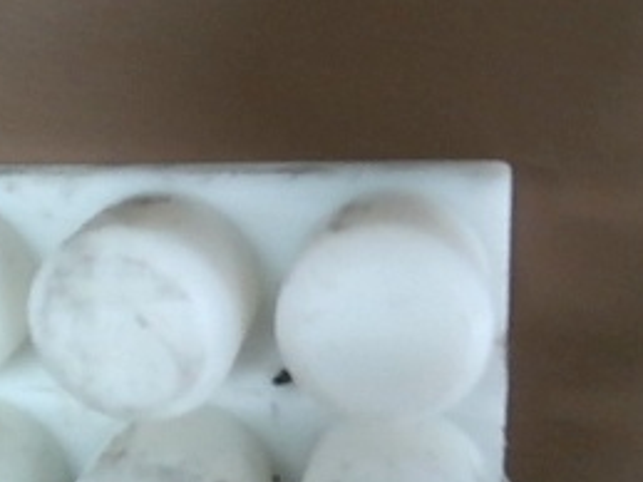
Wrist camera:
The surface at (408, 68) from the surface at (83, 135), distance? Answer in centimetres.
Looks like 4.7 centimetres.
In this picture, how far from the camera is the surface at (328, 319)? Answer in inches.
I'd say 4.6 inches.
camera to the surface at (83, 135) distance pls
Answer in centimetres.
The surface at (83, 135) sits about 13.8 centimetres away.
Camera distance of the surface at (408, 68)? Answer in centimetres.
Around 12.9 centimetres.
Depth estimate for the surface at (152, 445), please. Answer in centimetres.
That's 13.2 centimetres.
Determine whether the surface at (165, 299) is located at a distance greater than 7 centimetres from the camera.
yes
